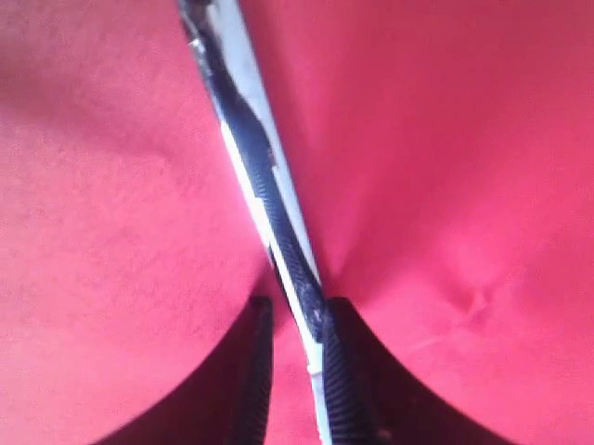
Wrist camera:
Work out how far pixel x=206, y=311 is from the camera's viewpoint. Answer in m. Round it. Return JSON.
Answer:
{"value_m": 0.11}
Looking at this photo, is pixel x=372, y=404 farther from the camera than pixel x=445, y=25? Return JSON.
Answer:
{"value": false}
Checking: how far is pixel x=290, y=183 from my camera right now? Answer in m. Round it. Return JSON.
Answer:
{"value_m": 0.10}
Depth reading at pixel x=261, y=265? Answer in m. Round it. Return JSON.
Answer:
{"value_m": 0.11}
